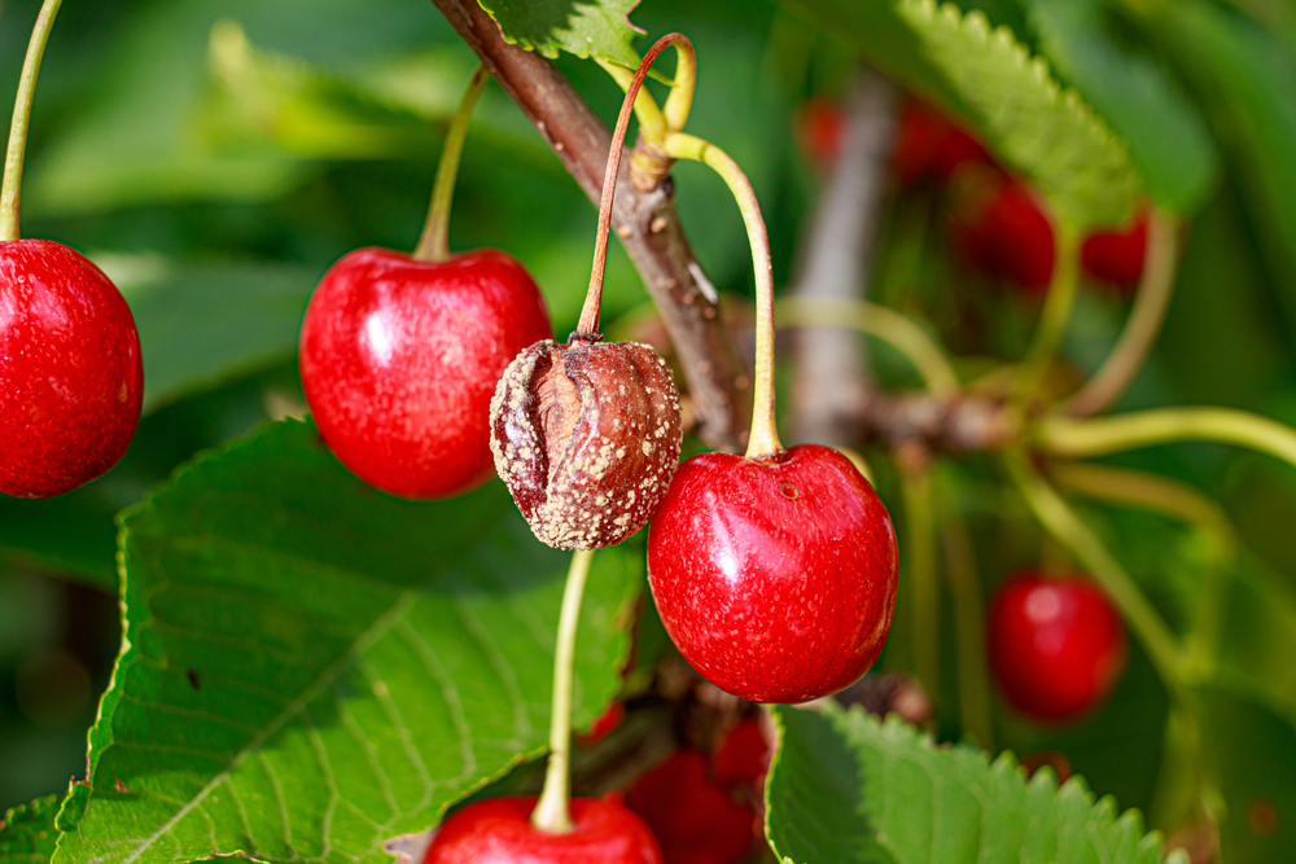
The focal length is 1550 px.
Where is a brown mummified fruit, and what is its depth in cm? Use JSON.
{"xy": [586, 438], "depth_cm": 11.7}
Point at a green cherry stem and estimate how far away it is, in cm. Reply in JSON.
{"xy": [763, 283], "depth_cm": 12.5}
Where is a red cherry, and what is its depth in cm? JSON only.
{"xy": [775, 571], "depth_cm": 12.2}
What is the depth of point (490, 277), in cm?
14.1
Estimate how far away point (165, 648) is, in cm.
15.0
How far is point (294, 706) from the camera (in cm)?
15.6
